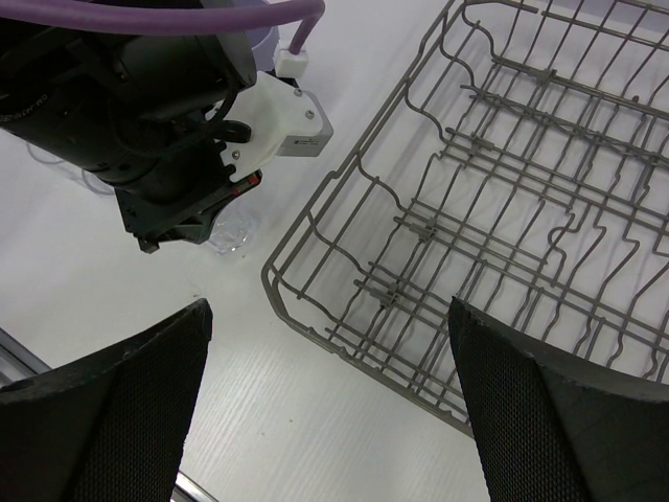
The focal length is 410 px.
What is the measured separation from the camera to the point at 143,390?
0.316 ft

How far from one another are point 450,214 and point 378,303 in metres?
0.125

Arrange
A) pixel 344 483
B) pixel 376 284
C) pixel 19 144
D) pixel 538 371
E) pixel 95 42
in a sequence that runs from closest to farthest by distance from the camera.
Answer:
1. pixel 538 371
2. pixel 95 42
3. pixel 344 483
4. pixel 376 284
5. pixel 19 144

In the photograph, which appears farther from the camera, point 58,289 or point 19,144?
point 19,144

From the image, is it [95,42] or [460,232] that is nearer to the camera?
[95,42]

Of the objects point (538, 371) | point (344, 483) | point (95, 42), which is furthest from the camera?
point (344, 483)

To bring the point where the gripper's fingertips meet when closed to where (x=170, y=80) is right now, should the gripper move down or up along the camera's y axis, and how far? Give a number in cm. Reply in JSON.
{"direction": "up", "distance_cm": 9.6}

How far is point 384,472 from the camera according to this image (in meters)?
0.359

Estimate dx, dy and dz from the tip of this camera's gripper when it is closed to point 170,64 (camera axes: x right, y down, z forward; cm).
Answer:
(-6.6, -10.0, 2.2)

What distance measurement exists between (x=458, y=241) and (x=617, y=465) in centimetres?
37.9

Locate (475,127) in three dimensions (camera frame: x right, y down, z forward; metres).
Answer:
(0.166, -0.146, 0.475)

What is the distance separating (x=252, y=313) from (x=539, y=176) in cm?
34.3

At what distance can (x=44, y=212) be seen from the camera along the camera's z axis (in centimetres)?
50.7

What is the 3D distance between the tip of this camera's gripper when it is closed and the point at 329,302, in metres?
0.274

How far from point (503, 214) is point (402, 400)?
0.218m

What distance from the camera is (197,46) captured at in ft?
0.546

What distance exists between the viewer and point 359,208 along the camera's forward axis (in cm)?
45.5

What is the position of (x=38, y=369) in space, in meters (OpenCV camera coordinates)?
(-0.315, 0.126, 0.432)

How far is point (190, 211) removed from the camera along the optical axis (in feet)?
0.908

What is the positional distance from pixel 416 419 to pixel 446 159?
11.03 inches

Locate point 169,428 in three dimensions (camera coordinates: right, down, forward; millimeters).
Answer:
(-45, 48, 111)

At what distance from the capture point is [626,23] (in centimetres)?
50.8

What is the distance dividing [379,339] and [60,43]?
329 mm

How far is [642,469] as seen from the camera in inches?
2.27

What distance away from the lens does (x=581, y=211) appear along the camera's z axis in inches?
16.66

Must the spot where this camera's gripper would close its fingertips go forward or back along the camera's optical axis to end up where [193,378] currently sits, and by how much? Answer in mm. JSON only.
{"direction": "back", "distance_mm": 19}
